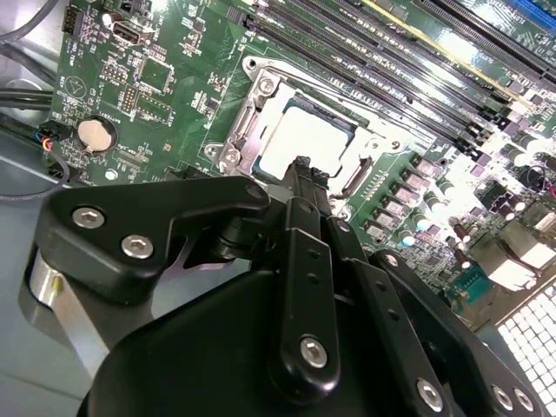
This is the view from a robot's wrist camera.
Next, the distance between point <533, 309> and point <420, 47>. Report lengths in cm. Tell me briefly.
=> The vector from point <533, 309> to point <420, 47> has a length of 16.7cm.
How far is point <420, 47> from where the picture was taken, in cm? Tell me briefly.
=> Along the camera's viewing axis, point <420, 47> is 17.4cm out.
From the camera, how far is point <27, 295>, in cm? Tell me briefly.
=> Seen from the camera, point <27, 295> lies at a depth of 7.7cm.
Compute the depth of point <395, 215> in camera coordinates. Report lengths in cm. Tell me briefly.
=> From where the picture was taken, point <395, 215> is about 22.4cm away.
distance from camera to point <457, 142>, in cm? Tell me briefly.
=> Point <457, 142> is at a depth of 19.5cm.
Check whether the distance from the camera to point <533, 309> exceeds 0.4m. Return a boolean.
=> false
